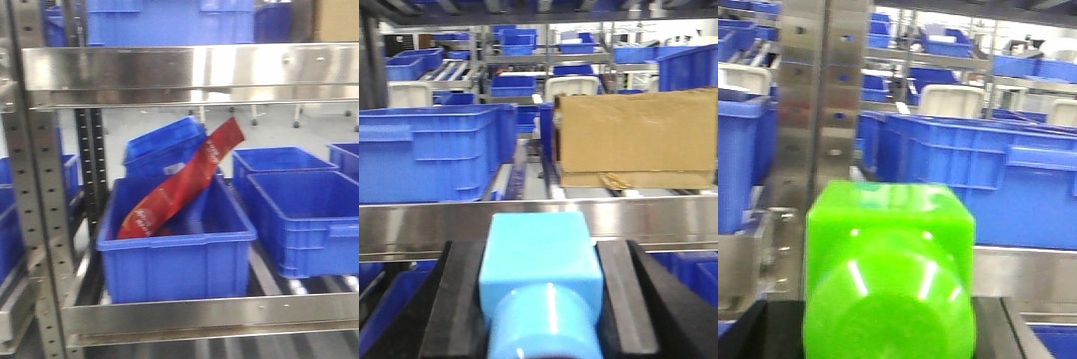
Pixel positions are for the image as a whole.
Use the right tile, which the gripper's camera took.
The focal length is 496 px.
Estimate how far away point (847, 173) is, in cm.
71.6
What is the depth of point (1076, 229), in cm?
67.8
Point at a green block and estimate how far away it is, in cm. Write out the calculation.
Pixel: (888, 273)
Edge pixels: (803, 317), (974, 317)
Span in pixels = 974 - 803 = 171 px
Actual span ≈ 3.0 cm
Distance from the camera = focal length * actual span / span in pixels = 496 * 3.0 / 171 = 8.7 cm
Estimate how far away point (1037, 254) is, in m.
0.665
